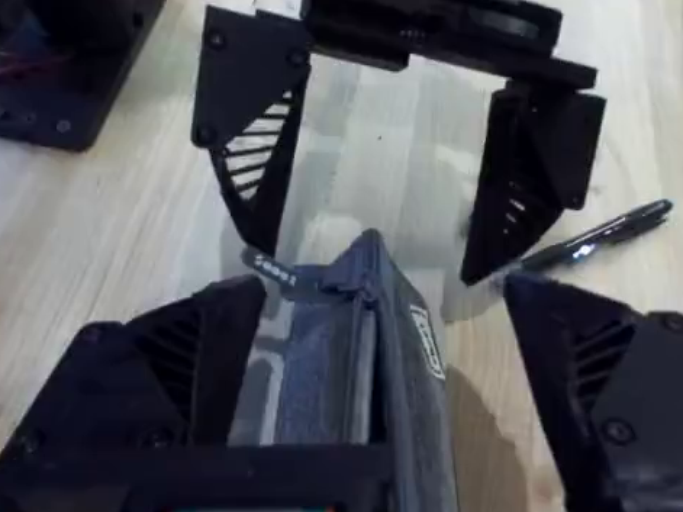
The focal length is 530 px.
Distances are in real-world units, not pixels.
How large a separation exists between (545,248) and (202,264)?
0.213m

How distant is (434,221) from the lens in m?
0.337

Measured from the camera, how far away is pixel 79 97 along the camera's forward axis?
0.343 metres

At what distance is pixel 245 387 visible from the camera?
28.4 centimetres

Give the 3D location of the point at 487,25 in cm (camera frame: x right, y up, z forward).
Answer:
(5.5, 8.6, 19.4)

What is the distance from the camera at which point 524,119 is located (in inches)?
8.81

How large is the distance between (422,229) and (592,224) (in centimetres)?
11.8

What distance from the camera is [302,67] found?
0.206 metres

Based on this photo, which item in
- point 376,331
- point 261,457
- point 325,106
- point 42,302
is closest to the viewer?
point 261,457

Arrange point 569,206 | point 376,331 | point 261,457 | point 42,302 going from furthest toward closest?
point 42,302 → point 569,206 → point 376,331 → point 261,457

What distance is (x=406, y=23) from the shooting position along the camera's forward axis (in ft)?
0.646

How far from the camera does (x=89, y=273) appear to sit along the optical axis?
30.5 cm

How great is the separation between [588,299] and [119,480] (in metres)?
0.124

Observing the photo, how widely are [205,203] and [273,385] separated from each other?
11.9 cm

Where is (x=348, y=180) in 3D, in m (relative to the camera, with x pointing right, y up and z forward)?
(0.005, 0.049, 0.345)

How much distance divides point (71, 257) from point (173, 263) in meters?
0.055

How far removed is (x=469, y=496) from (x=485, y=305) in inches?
4.18

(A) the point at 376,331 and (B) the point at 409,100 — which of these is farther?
(B) the point at 409,100

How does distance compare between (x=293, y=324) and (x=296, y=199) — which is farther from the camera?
(x=296, y=199)

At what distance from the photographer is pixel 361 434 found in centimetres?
19.9

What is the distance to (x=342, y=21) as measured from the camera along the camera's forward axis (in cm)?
19.7

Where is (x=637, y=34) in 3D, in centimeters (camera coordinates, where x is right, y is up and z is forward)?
(25.2, 18.9, 43.1)

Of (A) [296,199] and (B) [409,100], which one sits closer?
(A) [296,199]
